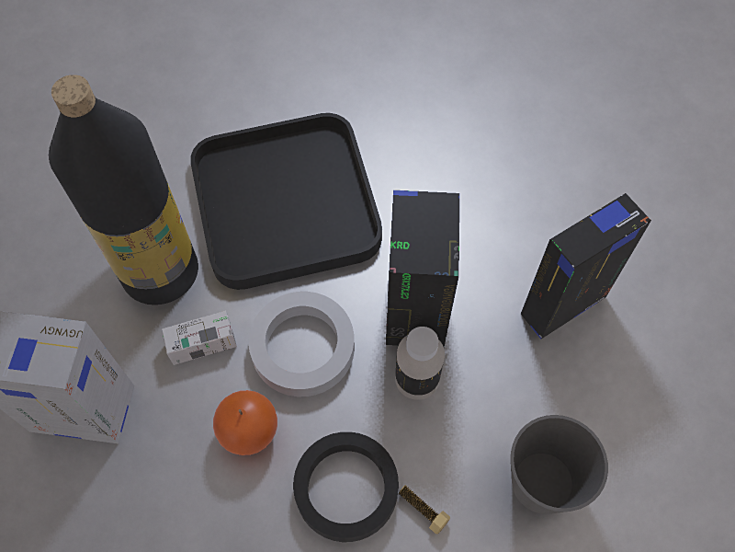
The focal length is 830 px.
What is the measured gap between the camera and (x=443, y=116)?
1032mm

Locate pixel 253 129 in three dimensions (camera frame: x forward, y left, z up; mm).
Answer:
(995, 137, 175)

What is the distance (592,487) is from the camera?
0.77m

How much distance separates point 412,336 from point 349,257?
0.547 ft

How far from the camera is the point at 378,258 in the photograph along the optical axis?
94.2 cm

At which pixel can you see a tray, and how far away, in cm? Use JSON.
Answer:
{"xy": [285, 201], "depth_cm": 97.3}

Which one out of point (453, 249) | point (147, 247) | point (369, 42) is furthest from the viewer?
point (369, 42)

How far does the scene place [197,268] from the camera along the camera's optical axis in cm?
93.5

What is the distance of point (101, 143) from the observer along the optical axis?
2.260ft

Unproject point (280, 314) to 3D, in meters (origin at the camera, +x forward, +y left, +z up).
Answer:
(0.888, 0.093, -0.041)

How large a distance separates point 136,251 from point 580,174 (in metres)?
0.52

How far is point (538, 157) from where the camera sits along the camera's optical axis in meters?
1.00

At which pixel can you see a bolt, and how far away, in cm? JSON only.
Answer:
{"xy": [425, 510], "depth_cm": 80.3}

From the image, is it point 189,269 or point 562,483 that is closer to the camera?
point 562,483

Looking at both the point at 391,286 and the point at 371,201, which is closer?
the point at 391,286

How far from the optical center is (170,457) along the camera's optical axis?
84.0cm

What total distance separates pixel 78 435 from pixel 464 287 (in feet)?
1.43

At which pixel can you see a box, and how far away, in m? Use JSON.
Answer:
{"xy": [198, 338], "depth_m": 0.863}

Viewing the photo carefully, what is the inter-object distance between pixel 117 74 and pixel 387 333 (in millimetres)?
507

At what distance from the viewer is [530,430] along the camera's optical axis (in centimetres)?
78.1
